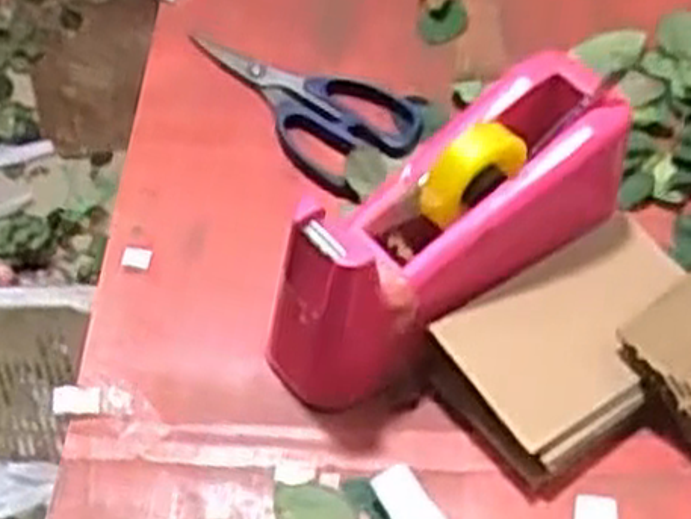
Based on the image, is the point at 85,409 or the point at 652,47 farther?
the point at 652,47

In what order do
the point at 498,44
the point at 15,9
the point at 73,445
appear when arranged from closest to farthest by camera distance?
the point at 73,445 → the point at 498,44 → the point at 15,9

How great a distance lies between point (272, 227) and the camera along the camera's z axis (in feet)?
2.215

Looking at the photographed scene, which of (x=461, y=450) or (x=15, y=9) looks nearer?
(x=461, y=450)

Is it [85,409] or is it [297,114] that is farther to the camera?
[297,114]

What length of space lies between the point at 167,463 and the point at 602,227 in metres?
0.256

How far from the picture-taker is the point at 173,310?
636 mm

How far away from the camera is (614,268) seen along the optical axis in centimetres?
61.5

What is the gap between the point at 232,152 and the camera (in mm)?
702

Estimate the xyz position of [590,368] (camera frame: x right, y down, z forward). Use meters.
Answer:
(0.120, 0.053, 0.585)

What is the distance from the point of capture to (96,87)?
6.033 feet

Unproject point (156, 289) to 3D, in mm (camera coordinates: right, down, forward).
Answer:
(-104, 17, 646)

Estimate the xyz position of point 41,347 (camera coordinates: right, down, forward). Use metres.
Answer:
(-0.313, 0.090, 1.199)

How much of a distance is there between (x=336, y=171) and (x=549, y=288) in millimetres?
154

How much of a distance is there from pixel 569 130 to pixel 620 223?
0.232 ft

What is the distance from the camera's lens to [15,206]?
5.496 ft

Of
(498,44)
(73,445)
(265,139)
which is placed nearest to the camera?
(73,445)

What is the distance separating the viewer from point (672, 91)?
0.739m

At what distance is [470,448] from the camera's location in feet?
1.937

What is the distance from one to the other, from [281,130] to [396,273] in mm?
175

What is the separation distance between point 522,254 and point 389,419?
10.8 centimetres

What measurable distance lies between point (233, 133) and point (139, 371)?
17.0cm

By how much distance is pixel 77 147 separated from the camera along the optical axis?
1.725 m
